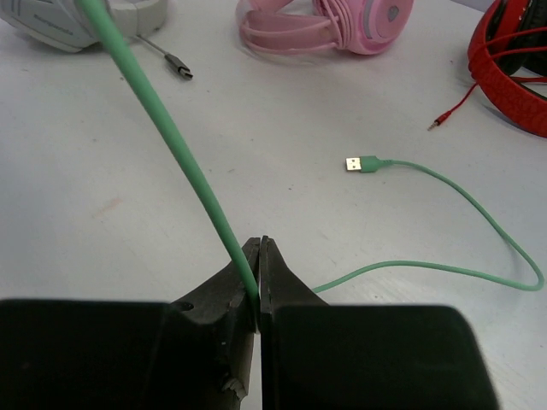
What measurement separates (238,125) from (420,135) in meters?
0.188

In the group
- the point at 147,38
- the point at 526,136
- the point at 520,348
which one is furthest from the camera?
the point at 147,38

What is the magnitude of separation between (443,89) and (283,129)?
0.205 meters

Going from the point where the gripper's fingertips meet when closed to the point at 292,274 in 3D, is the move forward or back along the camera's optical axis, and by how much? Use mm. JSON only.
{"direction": "back", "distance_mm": 47}

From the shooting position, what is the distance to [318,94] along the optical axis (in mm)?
379

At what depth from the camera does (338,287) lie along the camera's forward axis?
0.243 m

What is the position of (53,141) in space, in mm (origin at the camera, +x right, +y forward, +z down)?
(-217, 326, -68)

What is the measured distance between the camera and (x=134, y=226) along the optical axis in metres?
0.270

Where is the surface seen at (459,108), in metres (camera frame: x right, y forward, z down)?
(0.207, 0.370, -0.113)

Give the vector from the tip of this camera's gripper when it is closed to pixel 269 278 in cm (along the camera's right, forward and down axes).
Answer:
(0.5, -5.2, 0.3)

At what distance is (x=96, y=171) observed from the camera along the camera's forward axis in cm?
30.4

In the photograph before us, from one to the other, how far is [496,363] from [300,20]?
370mm

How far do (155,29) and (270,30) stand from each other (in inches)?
6.95

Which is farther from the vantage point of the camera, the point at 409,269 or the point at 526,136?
the point at 526,136

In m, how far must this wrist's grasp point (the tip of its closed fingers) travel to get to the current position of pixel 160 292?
0.124

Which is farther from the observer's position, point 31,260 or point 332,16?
point 332,16

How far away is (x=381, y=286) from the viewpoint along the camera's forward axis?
0.245 metres

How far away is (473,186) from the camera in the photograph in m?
0.303

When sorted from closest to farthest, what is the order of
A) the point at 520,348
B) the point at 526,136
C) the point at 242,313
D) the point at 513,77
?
the point at 242,313 < the point at 520,348 < the point at 526,136 < the point at 513,77

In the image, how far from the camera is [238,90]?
0.380 m

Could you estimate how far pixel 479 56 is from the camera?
360mm

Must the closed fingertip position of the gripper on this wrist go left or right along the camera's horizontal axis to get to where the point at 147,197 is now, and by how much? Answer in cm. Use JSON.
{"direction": "left", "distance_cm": 10.2}

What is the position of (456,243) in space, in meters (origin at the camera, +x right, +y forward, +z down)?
(0.147, 0.267, 0.027)

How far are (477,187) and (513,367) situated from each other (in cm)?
15.5

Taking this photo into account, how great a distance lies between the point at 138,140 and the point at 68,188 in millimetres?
77

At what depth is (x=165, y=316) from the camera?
34mm
